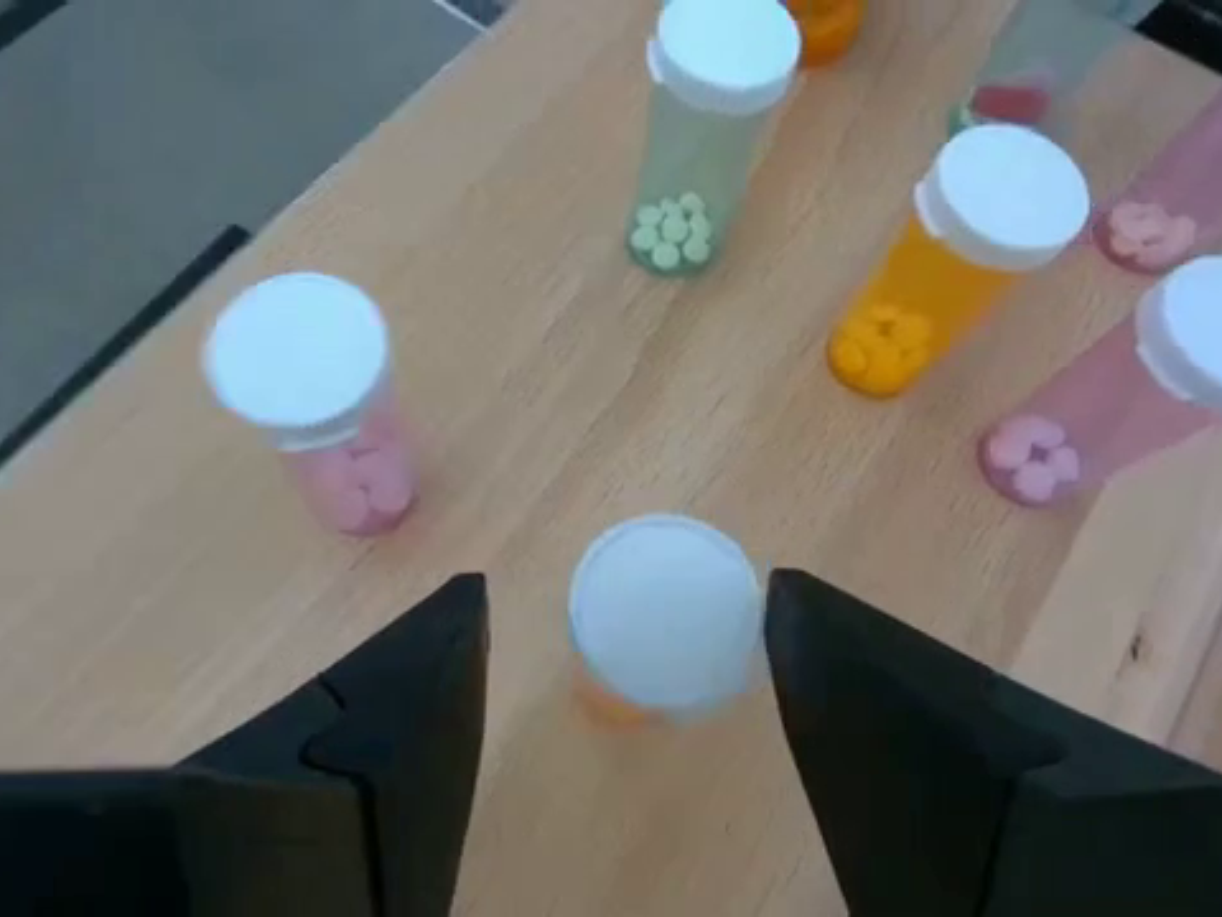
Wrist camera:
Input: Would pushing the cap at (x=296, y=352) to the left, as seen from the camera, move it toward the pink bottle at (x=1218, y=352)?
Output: No.
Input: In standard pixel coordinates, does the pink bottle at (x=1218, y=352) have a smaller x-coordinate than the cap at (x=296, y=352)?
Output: No.
